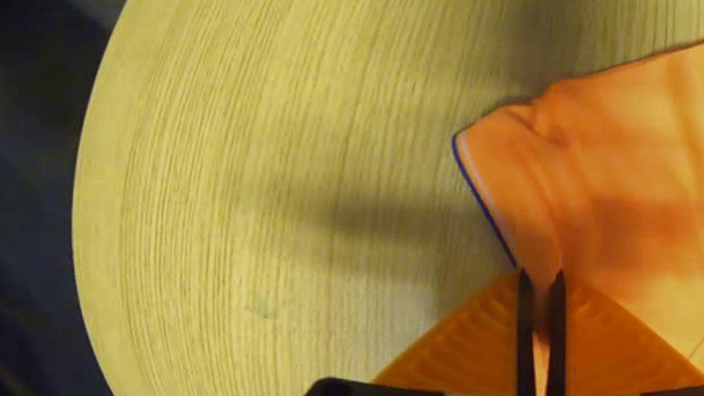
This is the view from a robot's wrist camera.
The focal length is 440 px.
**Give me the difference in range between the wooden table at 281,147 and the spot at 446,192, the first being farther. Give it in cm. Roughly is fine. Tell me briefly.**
My estimate is 3 cm.

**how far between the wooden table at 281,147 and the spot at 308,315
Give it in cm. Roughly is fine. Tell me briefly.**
It's about 8 cm.

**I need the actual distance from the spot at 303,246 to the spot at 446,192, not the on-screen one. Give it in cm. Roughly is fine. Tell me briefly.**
They're about 7 cm apart.

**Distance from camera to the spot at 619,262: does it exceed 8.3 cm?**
yes

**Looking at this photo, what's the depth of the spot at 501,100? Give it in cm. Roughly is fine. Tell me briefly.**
Around 15 cm.

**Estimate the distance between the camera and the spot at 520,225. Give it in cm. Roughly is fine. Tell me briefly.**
14 cm or so.

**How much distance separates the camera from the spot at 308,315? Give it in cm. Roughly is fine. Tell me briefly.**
It's about 19 cm away.

